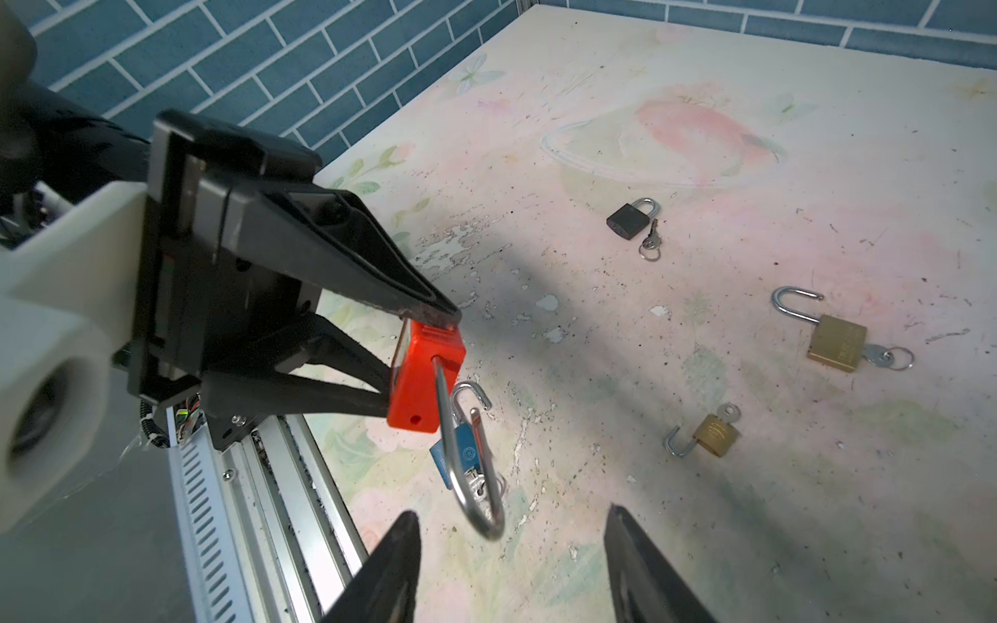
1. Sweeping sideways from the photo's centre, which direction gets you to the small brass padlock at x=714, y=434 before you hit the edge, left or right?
right
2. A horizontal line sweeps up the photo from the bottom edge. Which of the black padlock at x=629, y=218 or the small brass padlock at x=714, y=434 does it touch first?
the small brass padlock
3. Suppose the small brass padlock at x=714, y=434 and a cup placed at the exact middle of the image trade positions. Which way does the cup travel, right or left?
right
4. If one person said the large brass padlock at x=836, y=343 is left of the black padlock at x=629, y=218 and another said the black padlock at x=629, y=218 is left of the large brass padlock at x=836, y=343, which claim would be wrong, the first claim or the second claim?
the first claim
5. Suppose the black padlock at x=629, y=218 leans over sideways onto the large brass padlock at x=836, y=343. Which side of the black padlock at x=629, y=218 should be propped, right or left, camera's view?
right
